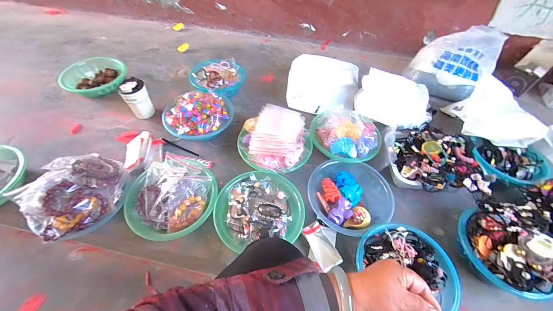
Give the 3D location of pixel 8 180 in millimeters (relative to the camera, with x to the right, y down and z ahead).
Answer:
(-798, 74, 701)

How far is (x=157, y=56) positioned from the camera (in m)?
1.178

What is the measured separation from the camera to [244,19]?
1297 millimetres

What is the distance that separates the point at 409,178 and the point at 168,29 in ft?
4.648

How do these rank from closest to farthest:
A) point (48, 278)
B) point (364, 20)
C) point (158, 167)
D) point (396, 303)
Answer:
point (396, 303) → point (158, 167) → point (48, 278) → point (364, 20)

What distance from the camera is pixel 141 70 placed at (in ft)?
3.559

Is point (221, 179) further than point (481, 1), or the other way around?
point (481, 1)

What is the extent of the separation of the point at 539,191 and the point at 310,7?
1.149m

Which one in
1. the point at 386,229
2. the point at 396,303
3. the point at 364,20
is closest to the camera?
the point at 396,303

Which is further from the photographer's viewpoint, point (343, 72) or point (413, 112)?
point (343, 72)

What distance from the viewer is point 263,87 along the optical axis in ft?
3.505

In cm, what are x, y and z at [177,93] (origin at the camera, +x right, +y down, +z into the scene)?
(-43.1, -27.3, 102.7)

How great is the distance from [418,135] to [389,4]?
74.2cm

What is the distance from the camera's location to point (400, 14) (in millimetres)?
1130

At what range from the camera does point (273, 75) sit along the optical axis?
1.128 meters

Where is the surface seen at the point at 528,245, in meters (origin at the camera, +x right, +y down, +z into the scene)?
(0.602, 0.216, 0.563)

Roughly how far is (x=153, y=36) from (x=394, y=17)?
1.241 m

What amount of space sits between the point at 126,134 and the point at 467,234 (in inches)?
42.37

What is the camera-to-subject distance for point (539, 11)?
105.1cm

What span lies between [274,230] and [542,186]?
78.2 centimetres

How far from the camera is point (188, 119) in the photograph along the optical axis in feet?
2.571

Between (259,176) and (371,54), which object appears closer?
(259,176)

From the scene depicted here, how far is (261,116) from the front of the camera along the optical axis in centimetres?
76.3
